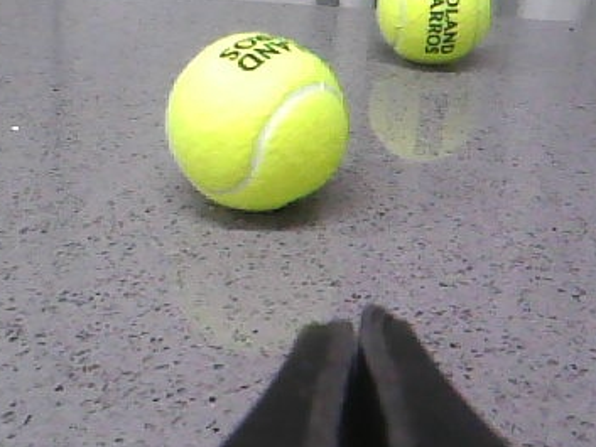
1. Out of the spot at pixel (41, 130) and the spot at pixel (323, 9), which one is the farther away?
The spot at pixel (323, 9)
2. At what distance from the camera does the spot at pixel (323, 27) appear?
57.7 cm
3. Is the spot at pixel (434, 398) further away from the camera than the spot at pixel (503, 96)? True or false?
False
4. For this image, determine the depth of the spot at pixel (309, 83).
29.5 cm
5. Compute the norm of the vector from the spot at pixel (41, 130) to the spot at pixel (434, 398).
33.5 cm
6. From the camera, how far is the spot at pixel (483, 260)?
30.0 cm
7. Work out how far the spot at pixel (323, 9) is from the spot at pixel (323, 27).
5.5 cm
